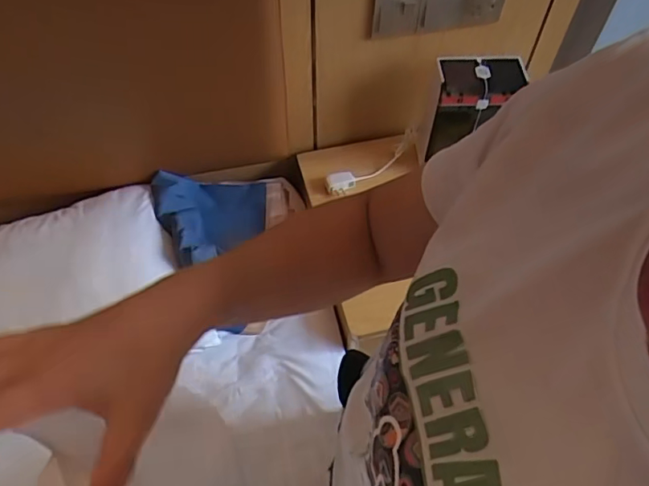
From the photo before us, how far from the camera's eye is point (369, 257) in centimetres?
46.5

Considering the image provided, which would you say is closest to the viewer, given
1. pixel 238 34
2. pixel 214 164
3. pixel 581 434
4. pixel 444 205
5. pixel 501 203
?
pixel 581 434

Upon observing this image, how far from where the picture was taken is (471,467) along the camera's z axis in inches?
10.32

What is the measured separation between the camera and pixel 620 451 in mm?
208

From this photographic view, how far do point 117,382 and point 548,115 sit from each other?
0.945ft

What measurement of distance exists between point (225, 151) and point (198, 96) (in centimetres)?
21.6

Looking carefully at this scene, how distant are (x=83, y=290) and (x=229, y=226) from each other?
12.03 inches

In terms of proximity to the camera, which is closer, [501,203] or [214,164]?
[501,203]

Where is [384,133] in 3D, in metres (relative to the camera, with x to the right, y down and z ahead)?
(0.127, -0.232, 1.132)

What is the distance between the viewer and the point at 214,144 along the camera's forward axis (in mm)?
1173

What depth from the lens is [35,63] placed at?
867mm

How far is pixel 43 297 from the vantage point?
2.823 ft

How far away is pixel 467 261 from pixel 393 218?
0.164 metres

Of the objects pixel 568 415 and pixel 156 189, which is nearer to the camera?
pixel 568 415

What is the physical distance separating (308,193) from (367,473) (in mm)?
768

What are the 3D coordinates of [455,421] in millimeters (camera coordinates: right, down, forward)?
(68, 92, 274)

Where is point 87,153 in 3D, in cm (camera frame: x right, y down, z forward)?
(-49.8, -18.8, 112.0)

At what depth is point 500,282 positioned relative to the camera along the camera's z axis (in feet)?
0.893

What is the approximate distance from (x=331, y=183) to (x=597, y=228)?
0.835 metres

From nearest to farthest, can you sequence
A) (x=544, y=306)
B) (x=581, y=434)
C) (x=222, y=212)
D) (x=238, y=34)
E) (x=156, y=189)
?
(x=581, y=434), (x=544, y=306), (x=238, y=34), (x=156, y=189), (x=222, y=212)

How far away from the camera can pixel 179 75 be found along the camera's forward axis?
927 mm

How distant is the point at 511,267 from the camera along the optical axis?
0.890 ft

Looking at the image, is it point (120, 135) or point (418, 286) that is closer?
point (418, 286)
